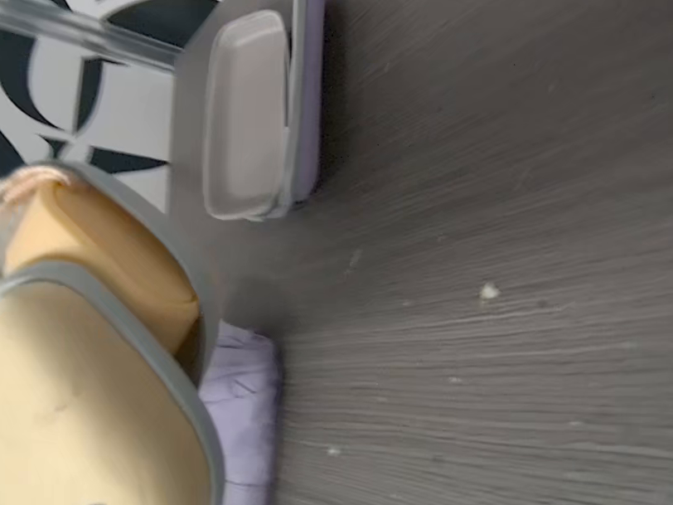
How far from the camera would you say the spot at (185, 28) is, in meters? ~0.766 meters
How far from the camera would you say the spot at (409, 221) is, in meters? ~0.328 meters
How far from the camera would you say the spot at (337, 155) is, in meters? ~0.403 meters
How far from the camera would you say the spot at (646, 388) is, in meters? ~0.208 meters
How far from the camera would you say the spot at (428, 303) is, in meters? ~0.309 meters
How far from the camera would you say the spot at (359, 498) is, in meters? ~0.339 meters
